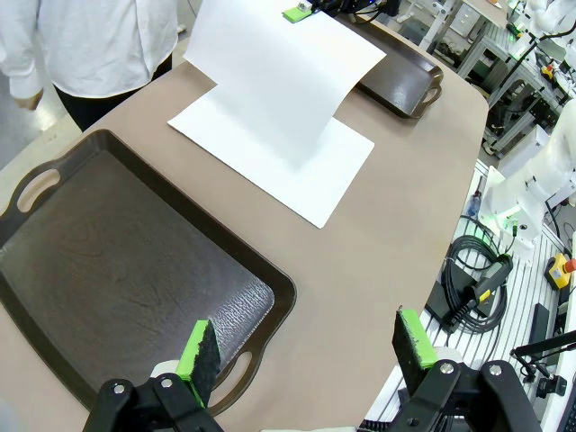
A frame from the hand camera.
**Question:** Quick one: depth of the surface at (34, 31) in inches? Tell me briefly.
**Answer:** 16.4 in.

**Question:** Quick one: depth of the surface at (374, 197) in inches? Tell me briefly.
**Answer:** 20.5 in.

**Question:** Quick one: depth of the surface at (383, 310) in inches? Tell me briefly.
**Answer:** 17.3 in.

**Question:** Quick one: depth of the surface at (34, 399) in inches? Tell me briefly.
**Answer:** 10.8 in.

